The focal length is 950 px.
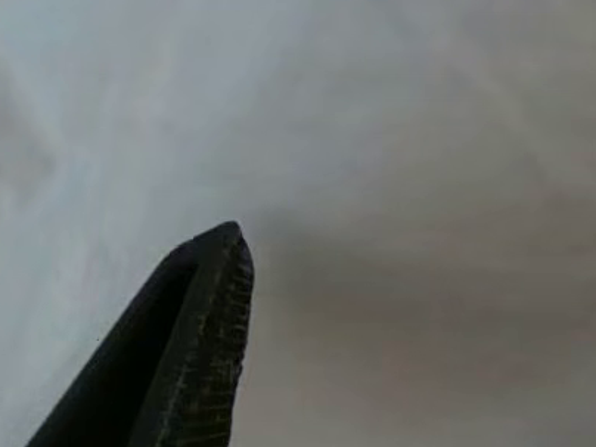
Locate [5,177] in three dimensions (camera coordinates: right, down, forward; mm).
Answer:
(-72, -11, 261)

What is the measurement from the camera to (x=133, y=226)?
24.7 centimetres

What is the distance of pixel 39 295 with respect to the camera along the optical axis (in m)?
0.251

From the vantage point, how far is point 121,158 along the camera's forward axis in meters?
0.254

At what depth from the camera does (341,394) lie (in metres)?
0.221

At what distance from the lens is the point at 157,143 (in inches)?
9.88

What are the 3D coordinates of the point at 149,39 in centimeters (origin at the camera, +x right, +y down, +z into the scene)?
(-3.6, -4.6, 25.8)

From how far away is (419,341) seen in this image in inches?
8.33

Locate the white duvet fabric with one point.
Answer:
[477, 70]

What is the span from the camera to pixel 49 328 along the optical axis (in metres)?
0.249

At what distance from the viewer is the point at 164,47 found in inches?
9.96
